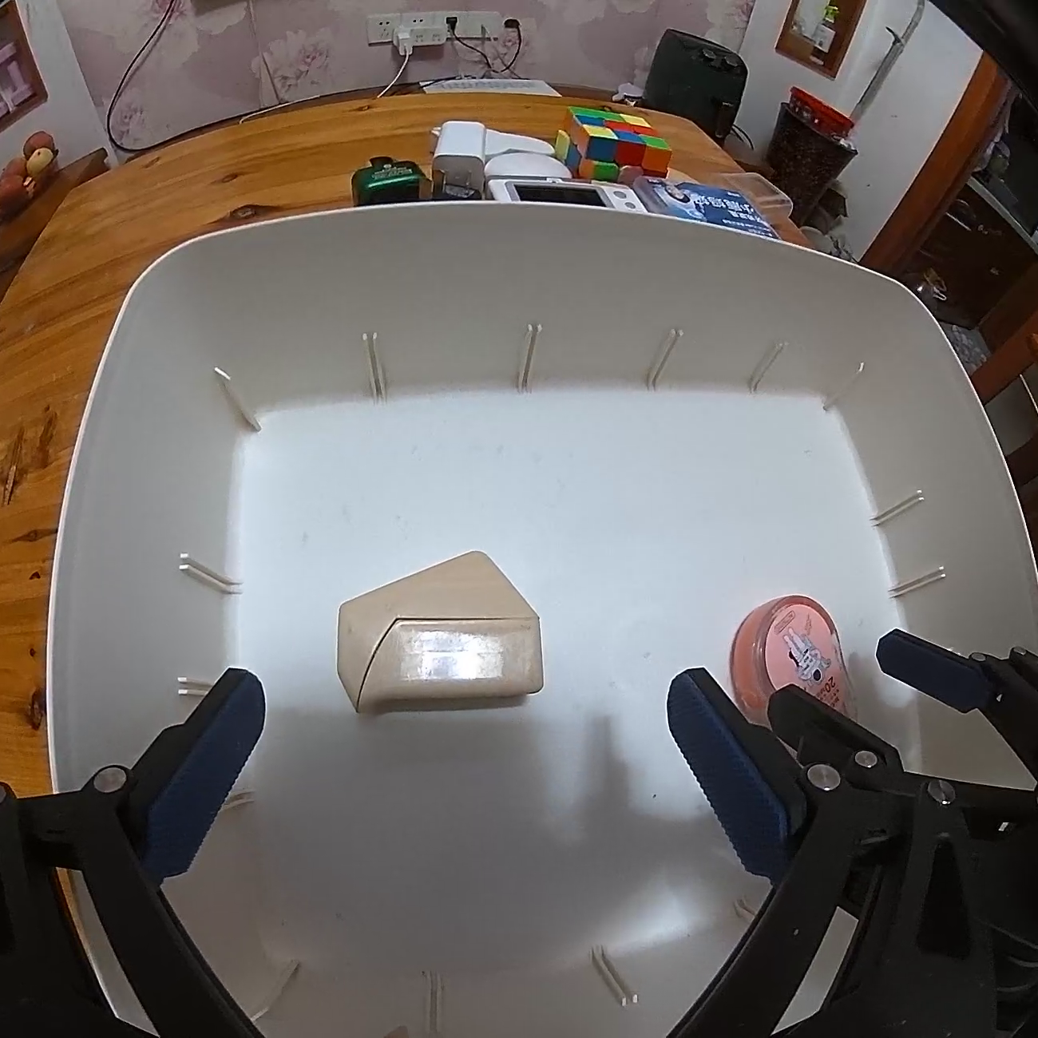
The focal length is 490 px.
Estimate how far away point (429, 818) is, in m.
0.139
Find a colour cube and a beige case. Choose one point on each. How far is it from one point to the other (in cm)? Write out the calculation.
Colour cube: pixel (600, 142), depth ≈ 20.1 cm
Beige case: pixel (453, 632), depth ≈ 13.6 cm
Gap across the image ≈ 25.9 cm
Depth gap = 20.1 − 13.6 = 6.5 cm
Straight-line distance = √(gap across the image² + depth gap²) = √(25.9² + 6.5²) = 26.7 cm
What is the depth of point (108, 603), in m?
0.094
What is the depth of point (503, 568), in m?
0.168
